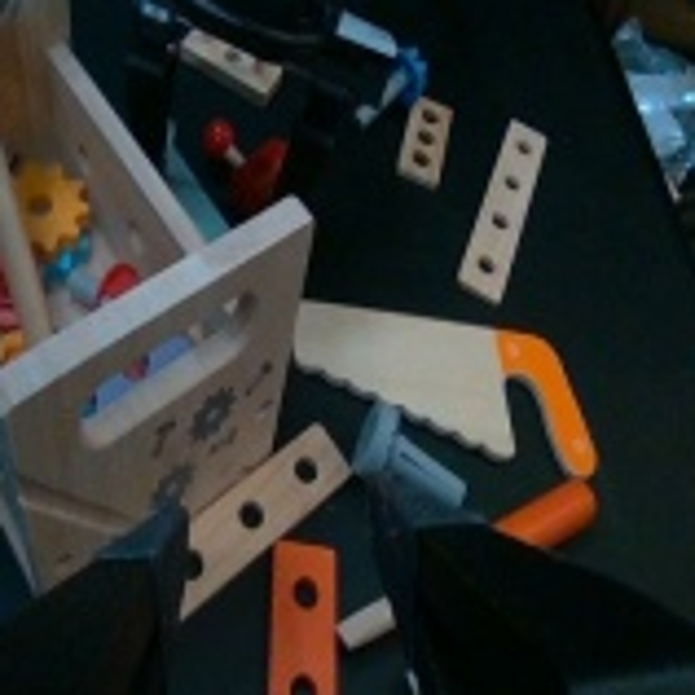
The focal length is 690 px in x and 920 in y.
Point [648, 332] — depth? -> 47.1 cm
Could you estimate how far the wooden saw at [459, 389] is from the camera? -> 39.9 cm
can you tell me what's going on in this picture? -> a gripper is over a dark surface scattered with wooden toy tools and parts, including a toy saw and strips with holes, next to a wooden toolbox.
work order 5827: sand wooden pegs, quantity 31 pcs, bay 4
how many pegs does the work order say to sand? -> the work order says to sand 31 pcs.
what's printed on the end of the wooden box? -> gray gears and tool shapes
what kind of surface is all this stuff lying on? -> it's all lying on a plain black or very dark surface.
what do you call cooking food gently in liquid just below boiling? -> simmering
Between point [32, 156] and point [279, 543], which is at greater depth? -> Point [32, 156]
